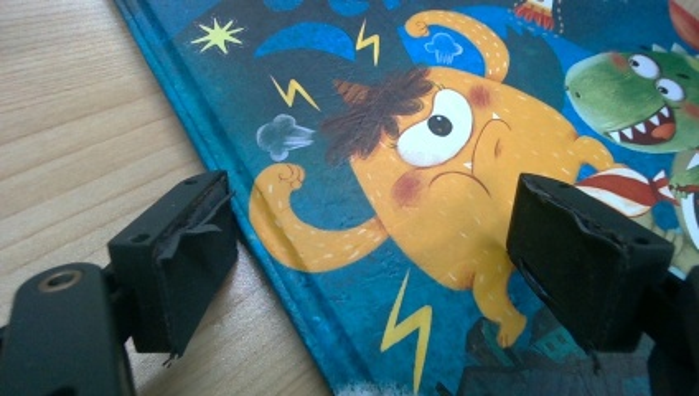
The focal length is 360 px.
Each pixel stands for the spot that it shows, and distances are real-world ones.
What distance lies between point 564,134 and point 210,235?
117mm

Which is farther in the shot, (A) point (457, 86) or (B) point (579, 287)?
(A) point (457, 86)

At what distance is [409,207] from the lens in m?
0.10

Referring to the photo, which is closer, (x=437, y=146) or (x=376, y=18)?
(x=437, y=146)

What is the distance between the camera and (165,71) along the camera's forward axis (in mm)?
119

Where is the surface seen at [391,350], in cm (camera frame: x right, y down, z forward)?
(1.0, 3.6, 8.4)

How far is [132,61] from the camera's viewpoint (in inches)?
4.84

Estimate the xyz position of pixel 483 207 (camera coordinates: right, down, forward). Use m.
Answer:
(0.039, 0.003, 0.105)

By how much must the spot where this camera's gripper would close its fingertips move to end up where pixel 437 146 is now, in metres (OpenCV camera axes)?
(0.018, -0.018, 0.000)

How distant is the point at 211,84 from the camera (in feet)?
0.35

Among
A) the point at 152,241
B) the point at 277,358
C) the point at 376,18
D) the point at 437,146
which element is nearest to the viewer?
the point at 152,241

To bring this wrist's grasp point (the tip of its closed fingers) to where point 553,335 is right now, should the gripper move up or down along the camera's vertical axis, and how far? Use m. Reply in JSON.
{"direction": "down", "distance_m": 0.034}

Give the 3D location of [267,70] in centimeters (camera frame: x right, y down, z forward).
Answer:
(-2.6, -4.0, 11.3)

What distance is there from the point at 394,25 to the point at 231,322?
4.49 inches

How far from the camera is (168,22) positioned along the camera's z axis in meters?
0.13

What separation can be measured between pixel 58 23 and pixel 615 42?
21.0 cm

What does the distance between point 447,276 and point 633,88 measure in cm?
11.0

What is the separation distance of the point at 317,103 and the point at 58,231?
3.07 inches

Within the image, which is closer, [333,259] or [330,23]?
[333,259]

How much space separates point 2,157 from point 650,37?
0.23 metres

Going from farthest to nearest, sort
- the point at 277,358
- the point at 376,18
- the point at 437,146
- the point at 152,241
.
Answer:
the point at 376,18 > the point at 437,146 > the point at 277,358 > the point at 152,241

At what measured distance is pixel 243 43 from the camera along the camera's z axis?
4.63 inches

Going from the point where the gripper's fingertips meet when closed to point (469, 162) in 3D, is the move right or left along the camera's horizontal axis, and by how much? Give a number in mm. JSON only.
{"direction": "right", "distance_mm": 27}

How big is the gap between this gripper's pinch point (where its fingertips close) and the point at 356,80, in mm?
42

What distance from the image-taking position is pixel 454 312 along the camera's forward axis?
0.09 m

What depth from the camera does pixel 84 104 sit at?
11.1 cm

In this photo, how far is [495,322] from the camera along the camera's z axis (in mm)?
92
